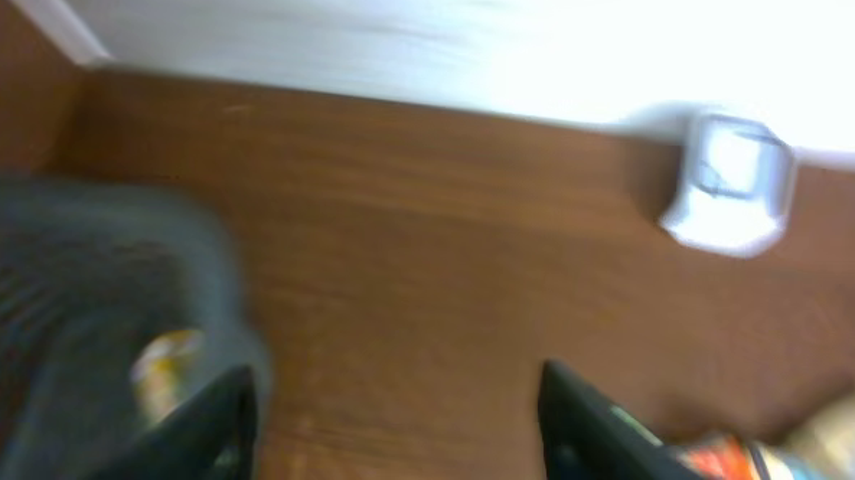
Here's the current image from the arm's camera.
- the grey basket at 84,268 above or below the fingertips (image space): above
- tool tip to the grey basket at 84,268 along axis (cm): 26.3
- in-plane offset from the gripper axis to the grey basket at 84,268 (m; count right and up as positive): -0.267, -0.136
